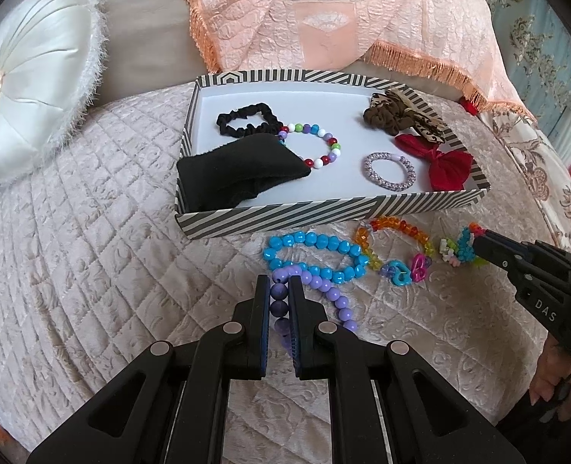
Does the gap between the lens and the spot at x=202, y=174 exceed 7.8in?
no
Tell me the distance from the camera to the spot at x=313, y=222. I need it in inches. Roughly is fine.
roughly 7in
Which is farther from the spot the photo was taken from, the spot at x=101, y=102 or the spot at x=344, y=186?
the spot at x=101, y=102
